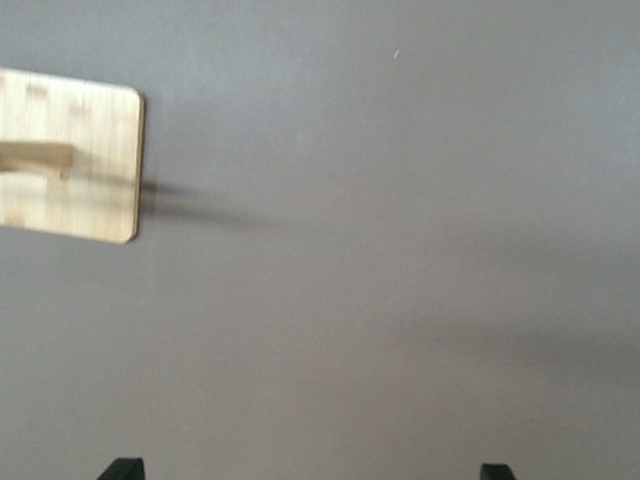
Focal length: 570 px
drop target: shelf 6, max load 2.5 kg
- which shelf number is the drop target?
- Shelf 6
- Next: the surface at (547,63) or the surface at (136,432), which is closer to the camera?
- The closer one is the surface at (547,63).
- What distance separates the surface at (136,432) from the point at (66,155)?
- Roughly 32.5 cm in a straight line.
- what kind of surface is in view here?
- It's a plain, smooth grey surface with some soft shadows on it.
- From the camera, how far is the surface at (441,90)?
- Close to 57.8 cm.
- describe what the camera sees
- A light wooden board with a handle-like wooden piece on it is partly in view over a plain grey background, with two dark gripper tips at the bottom edge.
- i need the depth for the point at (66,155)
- Estimated at 59.9 cm.
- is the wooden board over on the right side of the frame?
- No, the wooden board is at the left edge of the frame.
